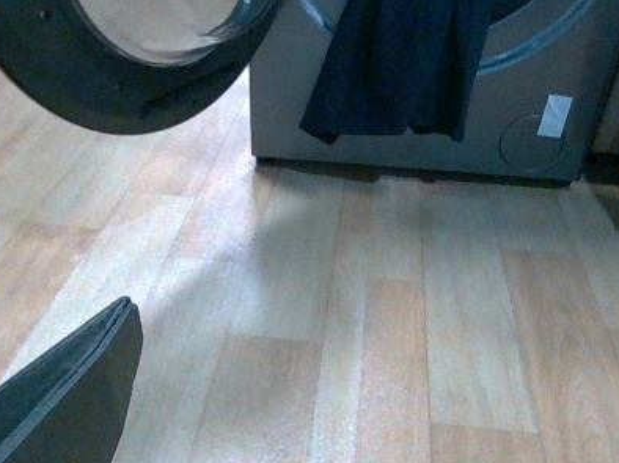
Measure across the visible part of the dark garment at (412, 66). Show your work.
True span: about 22.6 cm
Edge pixels: (330, 47), (473, 81)
Apparent span = sqrt((473 - 330)^2 + (81 - 47)^2) = 147 px
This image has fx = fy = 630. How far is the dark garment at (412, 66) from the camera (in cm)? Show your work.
Distance = focal length * true span / apparent span = 630 * 22.6 / 147 = 96.9 cm
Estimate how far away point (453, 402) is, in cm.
76.2
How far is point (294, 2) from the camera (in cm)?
99.4
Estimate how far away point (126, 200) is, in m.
1.07
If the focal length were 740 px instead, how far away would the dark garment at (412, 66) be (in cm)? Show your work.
Distance = focal length * true span / apparent span = 740 * 22.6 / 147 = 113.8 cm
